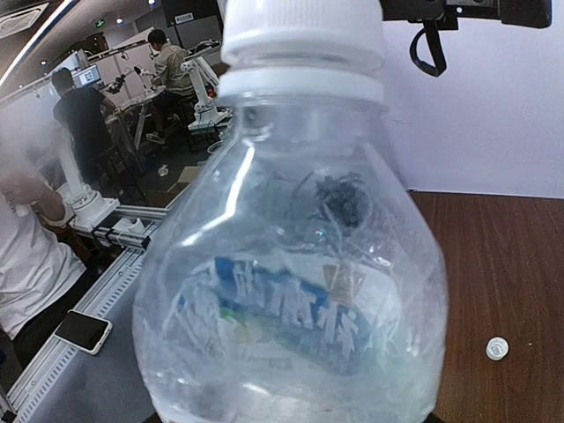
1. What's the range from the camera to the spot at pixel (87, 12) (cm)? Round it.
approximately 314 centimetres
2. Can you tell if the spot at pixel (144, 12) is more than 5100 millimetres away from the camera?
no
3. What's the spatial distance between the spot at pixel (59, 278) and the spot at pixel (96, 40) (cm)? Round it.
approximately 448 centimetres
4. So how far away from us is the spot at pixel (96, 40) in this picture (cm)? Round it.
approximately 343 centimetres
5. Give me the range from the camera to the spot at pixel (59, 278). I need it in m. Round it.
approximately 0.71 metres
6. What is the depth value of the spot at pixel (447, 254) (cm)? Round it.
approximately 47 centimetres
